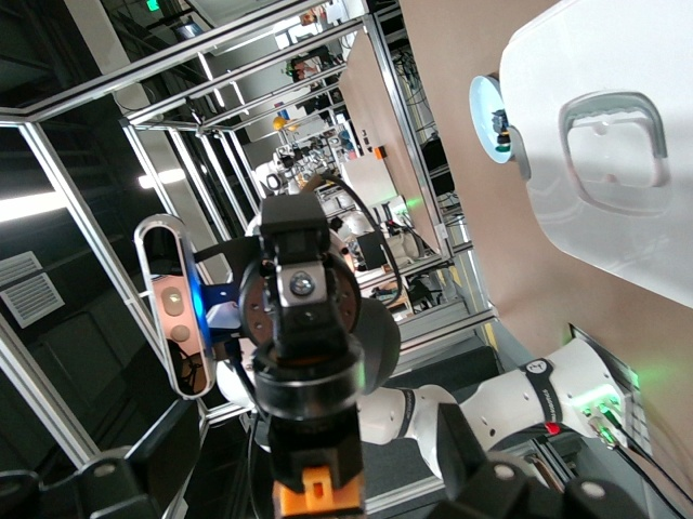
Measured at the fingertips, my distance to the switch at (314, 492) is 0.038 metres.
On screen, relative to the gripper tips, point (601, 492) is lower.
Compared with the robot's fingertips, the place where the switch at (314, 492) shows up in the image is lower.
